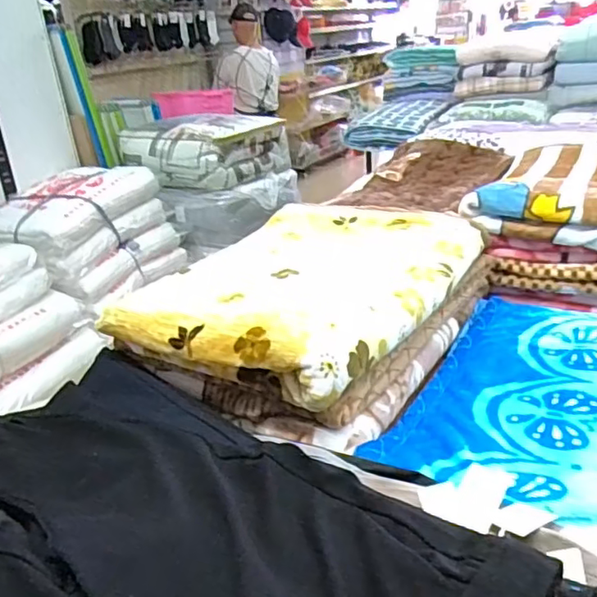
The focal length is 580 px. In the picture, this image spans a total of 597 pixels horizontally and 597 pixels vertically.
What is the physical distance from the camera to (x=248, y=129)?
2355mm

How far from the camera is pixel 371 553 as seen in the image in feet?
1.528

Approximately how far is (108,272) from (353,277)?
49.46 inches

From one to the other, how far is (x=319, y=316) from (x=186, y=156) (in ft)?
5.274

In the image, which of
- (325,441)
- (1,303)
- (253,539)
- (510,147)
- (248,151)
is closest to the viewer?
(253,539)

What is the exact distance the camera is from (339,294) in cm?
99.5

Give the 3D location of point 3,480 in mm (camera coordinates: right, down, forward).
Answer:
(-363, 224, 720)

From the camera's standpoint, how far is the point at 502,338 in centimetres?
117.7

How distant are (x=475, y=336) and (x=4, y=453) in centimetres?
86.7

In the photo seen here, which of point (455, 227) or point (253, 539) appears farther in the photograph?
point (455, 227)

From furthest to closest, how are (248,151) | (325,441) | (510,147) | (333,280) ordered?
(248,151)
(510,147)
(333,280)
(325,441)

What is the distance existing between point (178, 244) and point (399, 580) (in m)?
2.070

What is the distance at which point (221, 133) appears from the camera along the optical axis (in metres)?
2.313

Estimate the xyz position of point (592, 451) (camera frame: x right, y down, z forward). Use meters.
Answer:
(0.424, 0.221, 0.843)

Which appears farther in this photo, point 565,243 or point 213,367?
point 565,243

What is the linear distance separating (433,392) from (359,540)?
576mm

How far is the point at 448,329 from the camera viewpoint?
46.36 inches

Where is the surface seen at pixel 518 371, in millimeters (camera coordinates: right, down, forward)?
(401, 132, 1064)

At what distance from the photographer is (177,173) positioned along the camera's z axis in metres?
2.319

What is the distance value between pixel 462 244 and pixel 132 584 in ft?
3.056

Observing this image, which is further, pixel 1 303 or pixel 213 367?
pixel 1 303

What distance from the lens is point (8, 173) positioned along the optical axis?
2.267 meters

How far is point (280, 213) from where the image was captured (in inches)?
57.07
